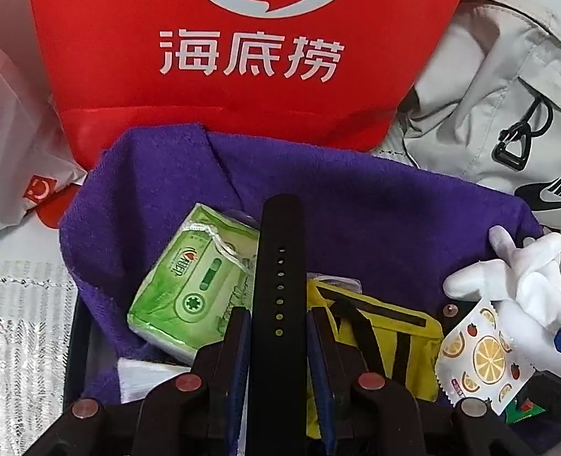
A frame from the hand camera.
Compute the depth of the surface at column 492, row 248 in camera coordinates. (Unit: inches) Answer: 9.4 inches.
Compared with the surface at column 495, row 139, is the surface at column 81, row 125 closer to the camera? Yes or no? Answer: Yes.
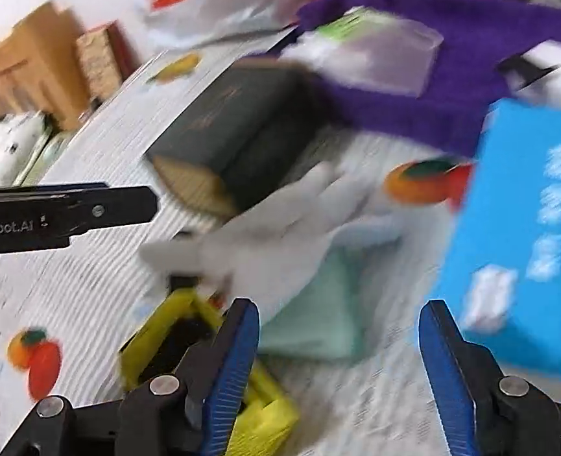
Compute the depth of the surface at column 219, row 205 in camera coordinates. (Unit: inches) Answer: 10.5 inches.
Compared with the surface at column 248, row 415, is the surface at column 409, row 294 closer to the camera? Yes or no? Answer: No.
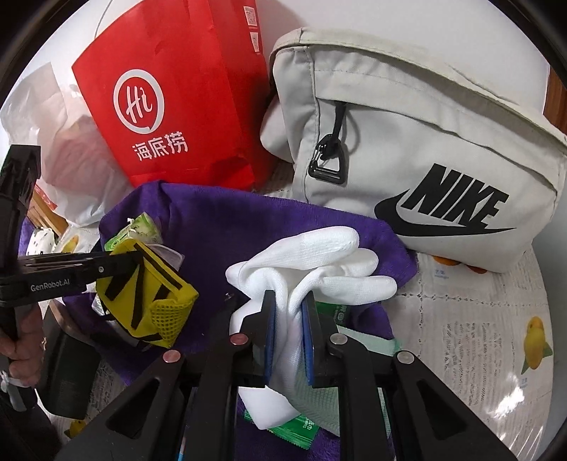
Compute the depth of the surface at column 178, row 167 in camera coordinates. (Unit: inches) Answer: 9.2 inches.
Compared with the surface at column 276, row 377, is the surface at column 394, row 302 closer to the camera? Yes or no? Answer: No.
